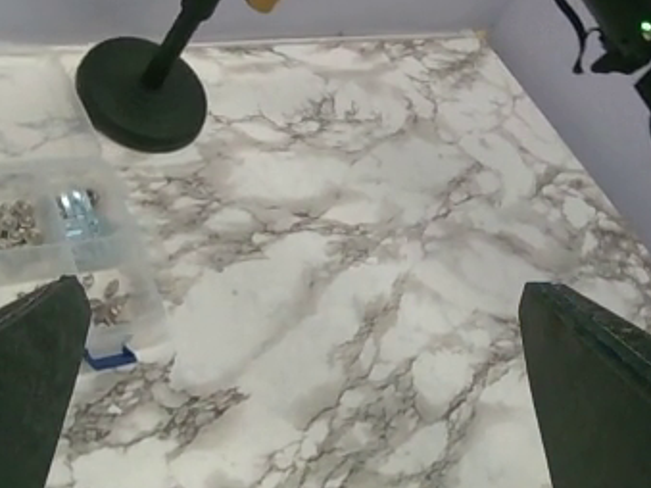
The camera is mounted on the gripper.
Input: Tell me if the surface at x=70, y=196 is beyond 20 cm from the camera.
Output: Yes.
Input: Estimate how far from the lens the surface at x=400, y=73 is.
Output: Estimated at 83.7 cm.
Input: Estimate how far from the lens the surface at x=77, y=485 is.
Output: Somewhere near 44.1 cm.
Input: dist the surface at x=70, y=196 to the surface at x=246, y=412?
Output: Close to 19.8 cm.
